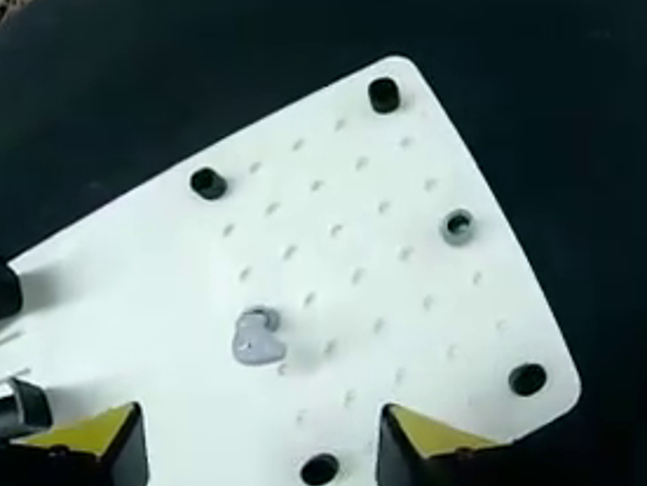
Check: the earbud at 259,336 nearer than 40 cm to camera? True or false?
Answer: true
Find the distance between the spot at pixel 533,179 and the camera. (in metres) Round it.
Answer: 0.19 m
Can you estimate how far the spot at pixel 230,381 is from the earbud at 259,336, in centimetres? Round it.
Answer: 4 cm
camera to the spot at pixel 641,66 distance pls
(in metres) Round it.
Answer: 0.19 m
